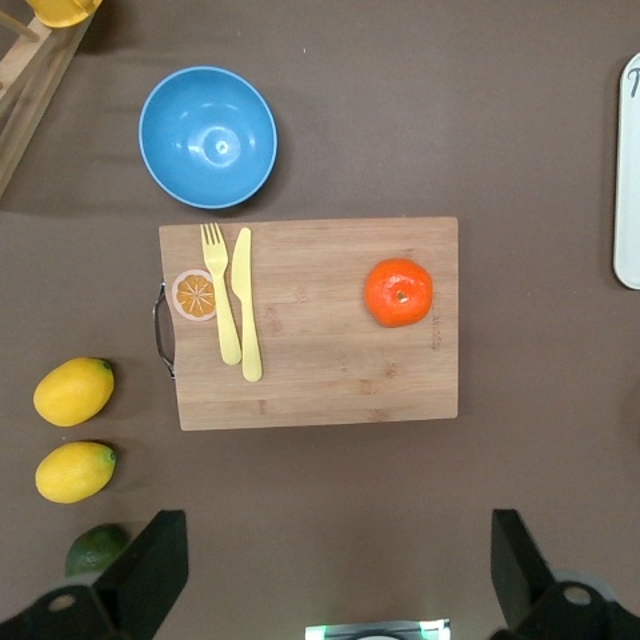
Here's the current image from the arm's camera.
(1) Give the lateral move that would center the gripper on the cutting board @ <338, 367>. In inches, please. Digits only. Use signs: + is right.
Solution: -1.3
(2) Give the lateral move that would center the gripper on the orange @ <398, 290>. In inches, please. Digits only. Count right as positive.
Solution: 1.4
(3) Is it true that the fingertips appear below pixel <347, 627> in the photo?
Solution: no
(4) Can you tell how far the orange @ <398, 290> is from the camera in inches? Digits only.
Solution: 21.1
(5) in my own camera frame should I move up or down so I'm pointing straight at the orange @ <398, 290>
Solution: up
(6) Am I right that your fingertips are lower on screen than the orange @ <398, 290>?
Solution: yes
